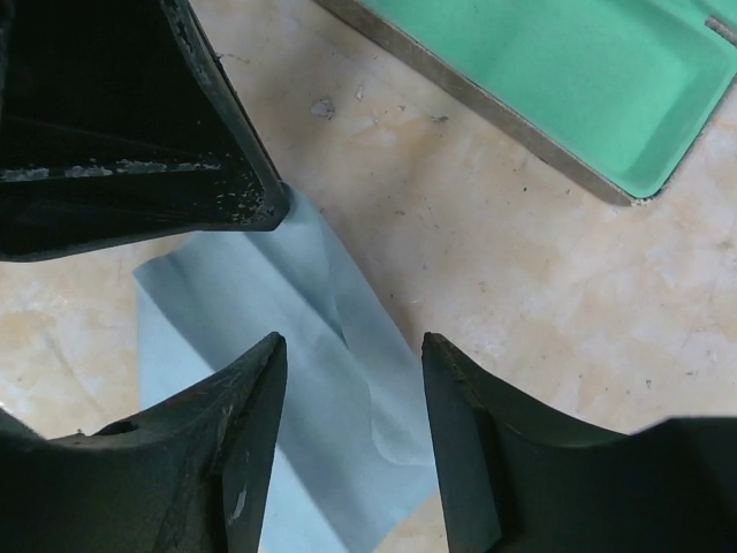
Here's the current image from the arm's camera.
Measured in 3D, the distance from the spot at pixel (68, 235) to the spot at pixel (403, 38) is one hundred twenty millimetres.
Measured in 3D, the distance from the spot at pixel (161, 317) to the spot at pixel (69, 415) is fifty-two millimetres.
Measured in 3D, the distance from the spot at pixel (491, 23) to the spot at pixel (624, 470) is one hundred sixty-seven millimetres.
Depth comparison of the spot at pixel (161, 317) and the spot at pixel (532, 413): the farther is the spot at pixel (161, 317).
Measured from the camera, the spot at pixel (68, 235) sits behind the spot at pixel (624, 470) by fifty-seven millimetres.
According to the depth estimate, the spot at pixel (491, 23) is one hundred sixty-five millimetres from the camera.
